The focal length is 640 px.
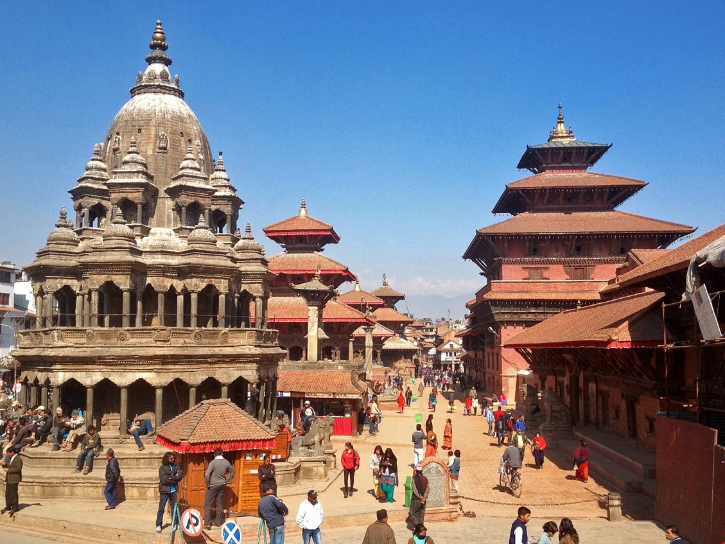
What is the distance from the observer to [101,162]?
99.4 feet

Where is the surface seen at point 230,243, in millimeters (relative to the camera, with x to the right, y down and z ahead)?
(-6409, -1367, 30996)

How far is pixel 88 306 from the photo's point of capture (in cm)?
2603

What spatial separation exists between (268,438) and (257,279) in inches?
539

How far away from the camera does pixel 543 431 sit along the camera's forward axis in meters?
29.5

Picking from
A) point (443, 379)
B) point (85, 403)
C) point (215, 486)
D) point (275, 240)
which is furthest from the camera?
point (443, 379)

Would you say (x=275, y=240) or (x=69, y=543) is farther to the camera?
(x=275, y=240)

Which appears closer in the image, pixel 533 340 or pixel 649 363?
pixel 649 363

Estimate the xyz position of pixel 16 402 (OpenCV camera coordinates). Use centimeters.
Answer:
(-1620, 610, 3001)

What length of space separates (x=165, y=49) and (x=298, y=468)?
2389 cm

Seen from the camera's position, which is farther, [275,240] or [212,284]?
[275,240]

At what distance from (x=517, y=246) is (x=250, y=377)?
28.3 metres

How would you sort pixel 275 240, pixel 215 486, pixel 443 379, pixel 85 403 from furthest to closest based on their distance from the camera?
pixel 443 379, pixel 275 240, pixel 85 403, pixel 215 486

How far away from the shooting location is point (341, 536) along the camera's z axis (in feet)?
49.1

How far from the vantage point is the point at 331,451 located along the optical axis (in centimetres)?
2276

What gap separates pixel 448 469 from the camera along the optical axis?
16.3 m

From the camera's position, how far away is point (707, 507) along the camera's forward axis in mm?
13094

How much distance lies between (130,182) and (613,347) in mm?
21034

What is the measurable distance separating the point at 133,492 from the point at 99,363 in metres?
6.11

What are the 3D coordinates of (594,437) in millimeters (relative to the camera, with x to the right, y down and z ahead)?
(9491, 6739, 26016)

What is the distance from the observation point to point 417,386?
65901mm

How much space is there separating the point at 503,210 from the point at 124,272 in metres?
38.8

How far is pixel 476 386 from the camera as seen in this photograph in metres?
55.1
